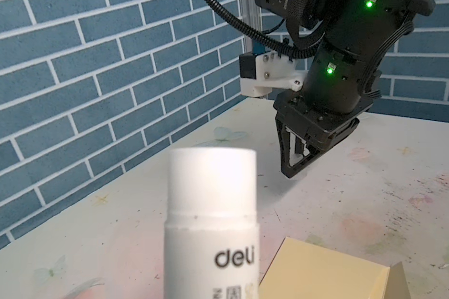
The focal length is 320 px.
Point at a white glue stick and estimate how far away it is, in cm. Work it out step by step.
Pixel: (212, 223)
Edges: (164, 288), (257, 289)
Size in the image = √((257 - 164)² + (289 - 288)²) = 93 px
Real size ≈ 2.2 cm
Distance = focal length × real size / size in the image = 320 × 2.2 / 93 = 7.6 cm
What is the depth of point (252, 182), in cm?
8.0
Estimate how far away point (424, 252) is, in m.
0.34
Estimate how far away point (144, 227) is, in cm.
46.0
